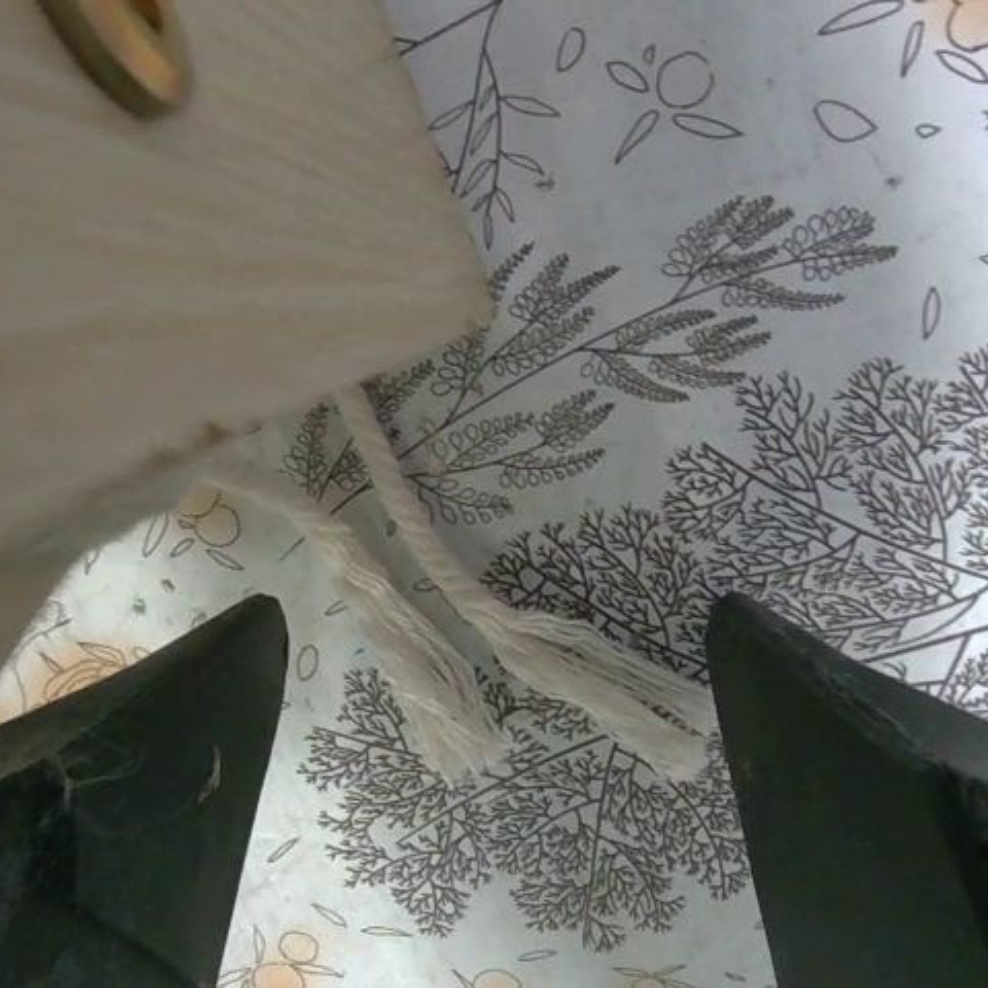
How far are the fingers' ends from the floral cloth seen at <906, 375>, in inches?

3.0 inches

